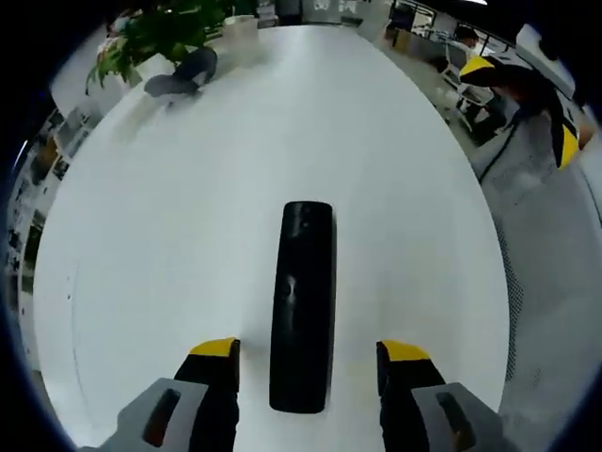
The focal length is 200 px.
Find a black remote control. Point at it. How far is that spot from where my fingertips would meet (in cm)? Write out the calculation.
Where the fingertips would meet: pixel (306, 320), depth ≈ 12.4 cm
Black remote control: pixel (302, 306), depth ≈ 12.2 cm
Ahead = object depth − fingertip depth = 12.2 − 12.4 = -0.2 cm
Right of the fingertips ≈ -0.3 cm
Down from the fingertips ≈ -1.1 cm
Total distance = √(ahead² + right² + down²) = √((-0.2)² + (-0.3)² + (-1.1)²) = 1.2 cm
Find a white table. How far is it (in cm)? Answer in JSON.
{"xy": [169, 245], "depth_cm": 14.9}
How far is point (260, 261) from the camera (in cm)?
14.7
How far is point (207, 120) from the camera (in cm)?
21.3
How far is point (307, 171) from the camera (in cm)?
17.7
